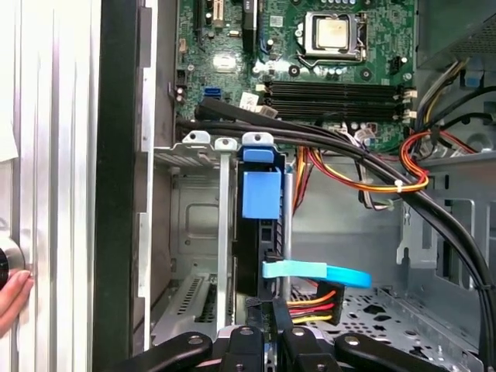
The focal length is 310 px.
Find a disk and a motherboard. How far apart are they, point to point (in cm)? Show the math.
Disk: pixel (259, 198), depth ≈ 17.1 cm
Motherboard: pixel (334, 86), depth ≈ 31.0 cm
Difference across the image ≈ 13.7 cm
Depth difference = 31.0 - 17.1 = 13.9 cm
Total distance = √(difference across the image² + depth difference²) = √(13.7² + 13.9²) = 19.5 cm
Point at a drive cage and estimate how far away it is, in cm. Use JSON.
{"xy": [198, 139], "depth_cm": 17.1}
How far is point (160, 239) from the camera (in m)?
0.27
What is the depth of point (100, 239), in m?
0.15
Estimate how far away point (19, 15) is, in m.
0.32
